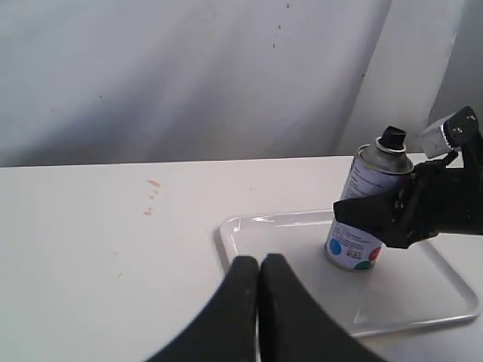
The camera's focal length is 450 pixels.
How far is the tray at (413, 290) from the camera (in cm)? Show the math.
Physical size ≈ 30.9 cm
Edge pixels: (219, 234), (478, 316)
Apparent size = √((478 - 219)² + (316 - 234)²) = 272 px
Depth = focal length × physical size / apparent size = 450 × 30.9 / 272 = 51.1 cm
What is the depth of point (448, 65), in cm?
91.6
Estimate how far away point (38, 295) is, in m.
0.461
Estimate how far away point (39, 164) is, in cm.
79.4
